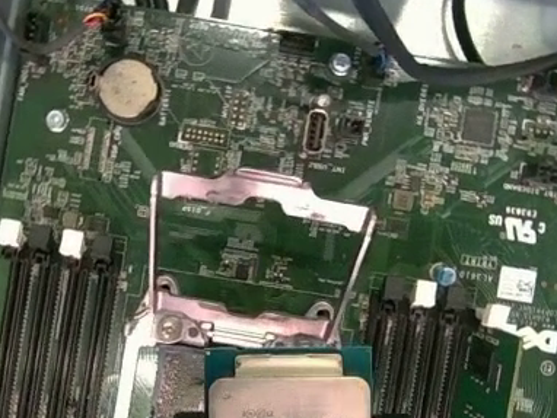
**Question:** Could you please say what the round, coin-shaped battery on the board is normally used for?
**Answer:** It normally keeps the computer's clock and basic settings powered when the machine is off.

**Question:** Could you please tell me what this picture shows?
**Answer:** It shows a green computer circuit board seen from above, with an open metal bracket in the middle, dark memory slots on both sides, a round coin battery and some cables along the top.

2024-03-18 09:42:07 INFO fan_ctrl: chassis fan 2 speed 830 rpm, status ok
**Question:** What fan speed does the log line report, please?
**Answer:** 830 rpm

**Question:** Can you tell if the point located at (255, 194) is more than 100 millimeters away from the camera? Format: JSON
**Answer:** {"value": true}

**Question:** From where this photo was taken, how far away is pixel (257, 38), in mm? Format: JSON
**Answer:** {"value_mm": 203}

